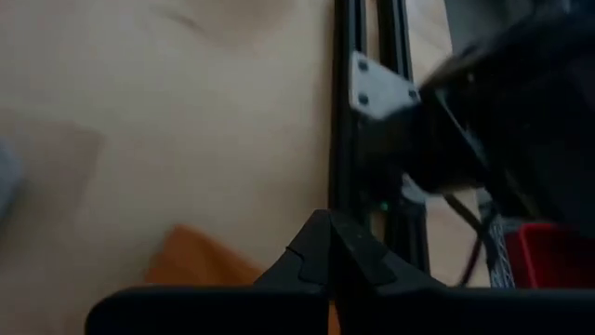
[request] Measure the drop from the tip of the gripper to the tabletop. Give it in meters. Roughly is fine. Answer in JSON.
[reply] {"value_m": 0.07}
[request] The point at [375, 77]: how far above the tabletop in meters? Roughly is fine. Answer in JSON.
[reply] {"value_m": 0.02}
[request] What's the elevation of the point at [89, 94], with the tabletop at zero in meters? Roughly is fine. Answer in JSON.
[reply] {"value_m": 0.00}
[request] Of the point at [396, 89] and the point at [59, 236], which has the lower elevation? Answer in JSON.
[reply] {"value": "point at [59, 236]"}
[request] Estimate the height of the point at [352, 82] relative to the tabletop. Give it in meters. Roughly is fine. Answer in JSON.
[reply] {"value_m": 0.02}
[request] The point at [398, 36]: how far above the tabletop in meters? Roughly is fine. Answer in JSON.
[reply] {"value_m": 0.02}
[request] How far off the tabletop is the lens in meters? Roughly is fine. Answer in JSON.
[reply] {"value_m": 0.16}
